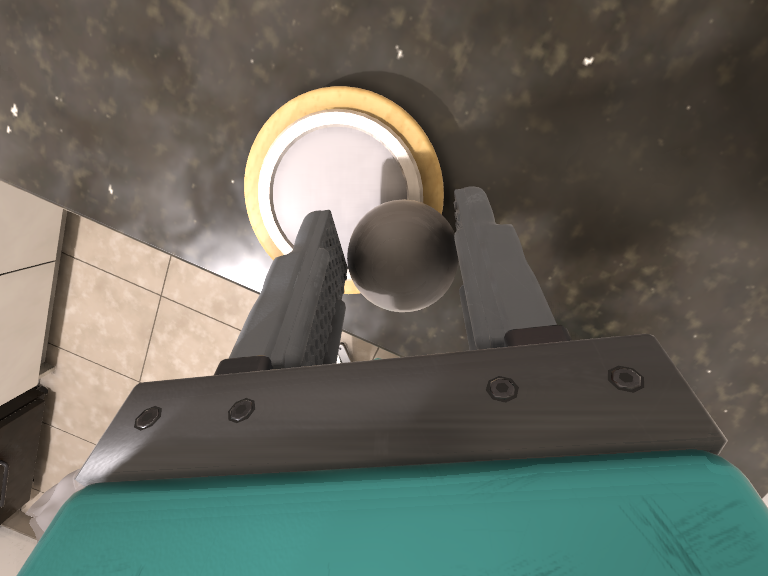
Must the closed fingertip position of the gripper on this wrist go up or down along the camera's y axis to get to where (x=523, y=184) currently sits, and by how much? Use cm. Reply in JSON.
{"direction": "up", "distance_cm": 3.2}

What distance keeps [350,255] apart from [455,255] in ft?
0.14

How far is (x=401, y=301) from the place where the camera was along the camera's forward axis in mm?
151

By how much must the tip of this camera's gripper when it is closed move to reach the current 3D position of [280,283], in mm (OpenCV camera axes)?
(-35, 21, -40)

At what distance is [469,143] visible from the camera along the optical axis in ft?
0.66

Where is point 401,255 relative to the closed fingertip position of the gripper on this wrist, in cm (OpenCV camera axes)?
(0.1, 1.0, -0.9)

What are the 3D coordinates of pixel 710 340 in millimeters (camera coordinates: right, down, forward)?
(182, 29, 218)

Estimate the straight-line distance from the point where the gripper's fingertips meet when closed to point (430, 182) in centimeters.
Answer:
4.6

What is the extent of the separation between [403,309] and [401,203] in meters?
0.04

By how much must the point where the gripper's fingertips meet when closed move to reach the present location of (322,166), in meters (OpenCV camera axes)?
(-0.034, -0.035, 0.033)

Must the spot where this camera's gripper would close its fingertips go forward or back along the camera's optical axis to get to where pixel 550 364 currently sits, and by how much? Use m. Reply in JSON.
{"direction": "back", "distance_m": 0.090}

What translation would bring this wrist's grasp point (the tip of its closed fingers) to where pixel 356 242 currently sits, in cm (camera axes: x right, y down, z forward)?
(-1.6, 0.4, -0.1)

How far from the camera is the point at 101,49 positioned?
206 mm

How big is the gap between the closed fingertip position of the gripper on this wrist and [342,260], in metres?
0.02

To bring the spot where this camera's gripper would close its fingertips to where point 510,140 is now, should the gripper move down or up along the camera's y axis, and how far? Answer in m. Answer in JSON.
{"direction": "up", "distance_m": 0.053}

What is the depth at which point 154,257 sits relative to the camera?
4.027ft

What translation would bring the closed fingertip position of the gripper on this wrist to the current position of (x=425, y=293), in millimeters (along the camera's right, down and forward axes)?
(11, 24, -2)

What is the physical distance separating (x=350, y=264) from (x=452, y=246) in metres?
0.04

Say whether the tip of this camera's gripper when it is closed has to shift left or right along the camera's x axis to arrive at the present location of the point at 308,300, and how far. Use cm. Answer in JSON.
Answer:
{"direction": "left", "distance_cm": 2.5}

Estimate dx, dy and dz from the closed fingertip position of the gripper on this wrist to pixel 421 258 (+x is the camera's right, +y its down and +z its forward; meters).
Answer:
(0.009, 0.011, -0.009)
